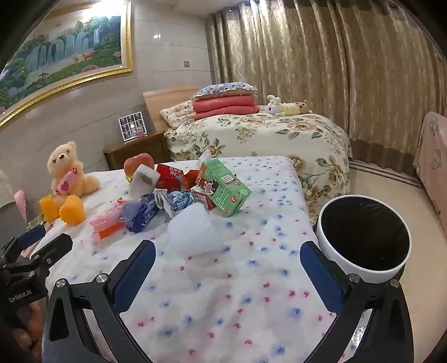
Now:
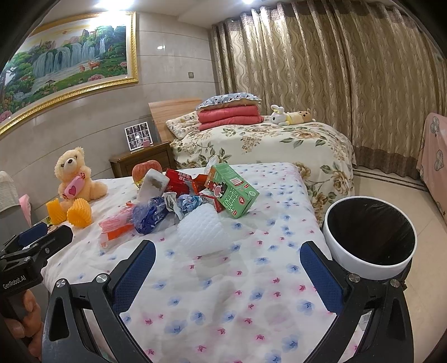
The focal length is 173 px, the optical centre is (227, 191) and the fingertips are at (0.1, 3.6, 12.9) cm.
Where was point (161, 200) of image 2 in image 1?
[151, 197]
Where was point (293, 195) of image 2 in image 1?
[287, 193]
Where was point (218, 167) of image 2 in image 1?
[209, 163]
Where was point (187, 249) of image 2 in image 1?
[178, 249]
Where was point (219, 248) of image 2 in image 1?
[210, 249]
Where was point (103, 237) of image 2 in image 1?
[95, 236]
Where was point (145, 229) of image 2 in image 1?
[136, 227]
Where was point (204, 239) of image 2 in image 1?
[194, 239]
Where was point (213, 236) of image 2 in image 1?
[203, 237]
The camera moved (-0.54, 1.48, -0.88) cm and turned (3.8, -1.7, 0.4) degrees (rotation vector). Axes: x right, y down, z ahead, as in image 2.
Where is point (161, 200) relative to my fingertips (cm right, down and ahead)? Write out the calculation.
Match in image 1: (151, 197)
Lens distortion: small
Corrected for the turn = (151, 197) rotated by (-3.8, 1.7, -0.4) degrees = (157, 209)
Shift in y = 209 - 200 = 9 px, too small to triangulate
Depth ~ 29.8 cm
Right of the camera ~ -12.0 cm
Down from the camera ~ 1.6 cm
From the fingertips = (right, down, depth) - fingertips = (-12.0, 1.6, 29.8) - (0.1, 3.6, 12.9) = (-12.1, -2.0, 16.9) cm
Between the fingers? no
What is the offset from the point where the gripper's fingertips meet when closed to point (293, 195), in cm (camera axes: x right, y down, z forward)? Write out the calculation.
Match in image 1: (287, 193)
Lens distortion: small
Corrected for the turn = (287, 193) rotated by (-3.8, 1.7, -0.4) degrees = (293, 204)
Shift in y = 204 - 195 = 9 px, too small to triangulate
Depth ~ 31.8 cm
Right of the camera ~ 12.8 cm
Down from the camera ~ 0.7 cm
From the fingertips = (right, down, depth) - fingertips = (12.8, 0.7, 31.8) - (0.1, 3.6, 12.9) = (12.7, -2.9, 18.9) cm
Between the fingers? no
